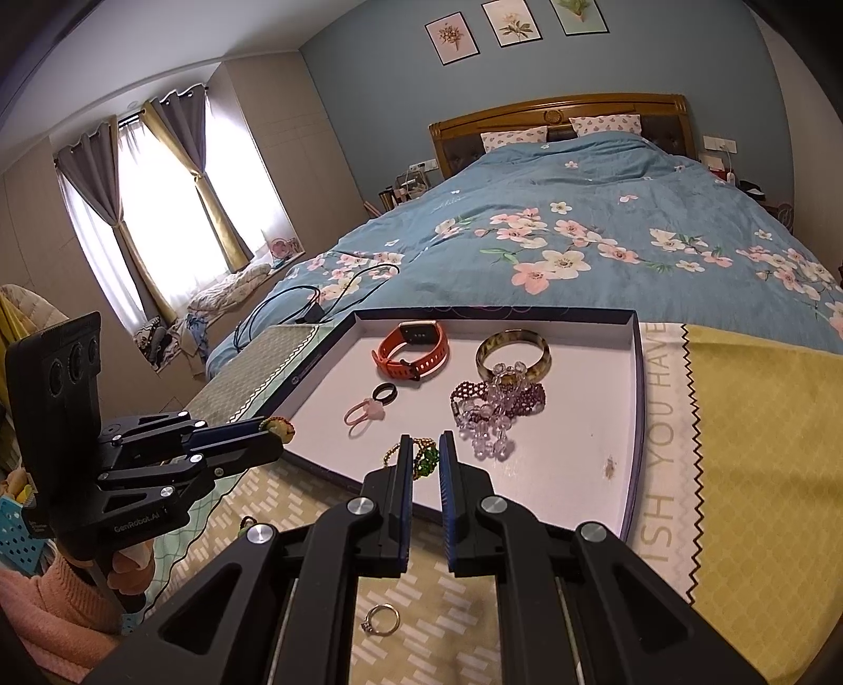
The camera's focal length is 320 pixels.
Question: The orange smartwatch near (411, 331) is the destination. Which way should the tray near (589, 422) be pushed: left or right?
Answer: left

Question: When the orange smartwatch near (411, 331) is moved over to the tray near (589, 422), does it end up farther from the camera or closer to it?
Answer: closer

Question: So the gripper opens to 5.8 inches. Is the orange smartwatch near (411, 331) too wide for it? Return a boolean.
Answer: False

